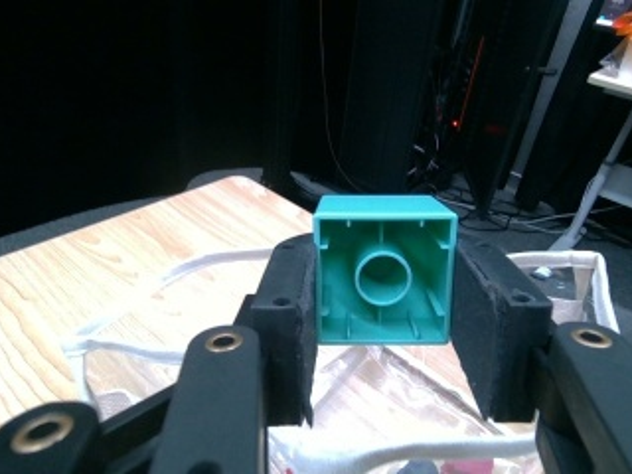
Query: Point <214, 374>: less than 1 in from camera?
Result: Nope
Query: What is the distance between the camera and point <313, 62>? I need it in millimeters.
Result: About 1547 mm
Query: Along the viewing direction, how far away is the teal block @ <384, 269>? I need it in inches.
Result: About 4.2 in
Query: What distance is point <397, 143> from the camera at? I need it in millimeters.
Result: About 1614 mm
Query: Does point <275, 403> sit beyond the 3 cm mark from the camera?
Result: Yep
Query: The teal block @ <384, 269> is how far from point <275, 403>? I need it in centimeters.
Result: About 4.4 cm
